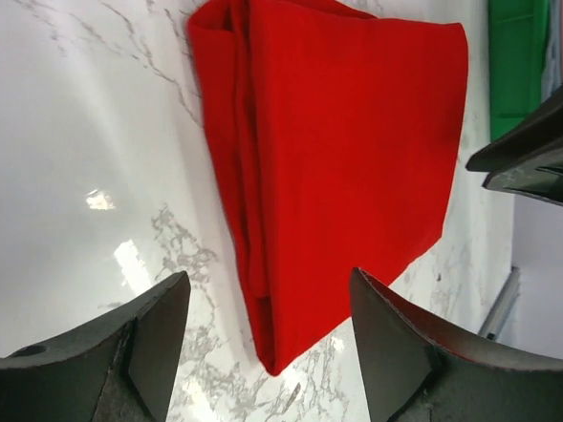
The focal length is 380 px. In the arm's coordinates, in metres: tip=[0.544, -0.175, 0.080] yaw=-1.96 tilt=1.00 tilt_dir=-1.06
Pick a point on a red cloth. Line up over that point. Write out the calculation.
Red cloth: pixel (333, 105)
Going straight down, the gripper lands at: (180, 252)
Offset right in the image ~ 0.093 m
Offset up in the image ~ 0.081 m
Image right, in the arm's axes = (cos(yaw), sin(yaw)) = (cos(-1.96), sin(-1.96)) = (-0.379, -0.925)
Image up, in the arm's axes = (-sin(yaw), cos(yaw)) = (0.925, -0.379)
Move = offset right * image right + offset up * image up = 0.093 * (-0.379, -0.925) + 0.081 * (0.925, -0.379) = (0.040, -0.117) m
Goal = tip + move = (0.544, -0.175) + (0.040, -0.117) = (0.584, -0.292) m
Length of the move = sqrt(0.040**2 + (-0.117)**2) = 0.124 m
Lined up already (within 0.02 m)? 0.124 >= 0.02, so no
